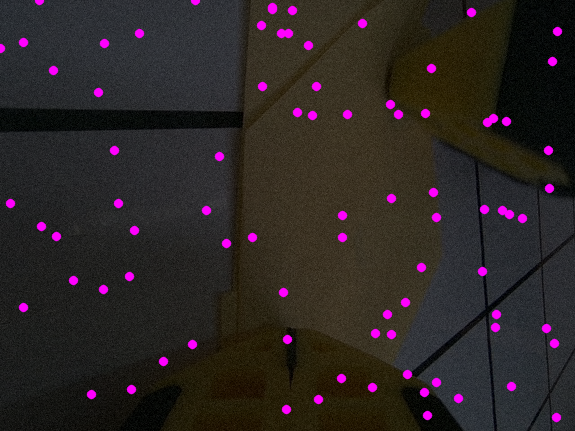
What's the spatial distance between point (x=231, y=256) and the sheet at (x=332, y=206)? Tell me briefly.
Best guess: 3.6cm.
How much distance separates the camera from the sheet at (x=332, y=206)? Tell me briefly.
10.8cm from the camera.
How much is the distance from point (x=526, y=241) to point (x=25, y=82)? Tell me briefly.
26.7cm or so.
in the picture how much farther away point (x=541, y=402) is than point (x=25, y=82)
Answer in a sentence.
Depth difference is 18.9cm.
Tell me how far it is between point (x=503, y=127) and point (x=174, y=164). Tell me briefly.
8.8cm or so.
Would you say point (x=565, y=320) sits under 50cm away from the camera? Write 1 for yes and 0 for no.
1
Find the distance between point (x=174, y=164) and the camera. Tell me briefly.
7.8cm from the camera.
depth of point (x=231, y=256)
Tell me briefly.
Estimated at 8.8cm.
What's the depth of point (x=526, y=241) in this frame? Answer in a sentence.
The camera is 23.0cm from point (x=526, y=241).
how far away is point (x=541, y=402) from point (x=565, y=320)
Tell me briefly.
Around 8.2cm.
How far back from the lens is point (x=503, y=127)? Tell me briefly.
9.8cm.
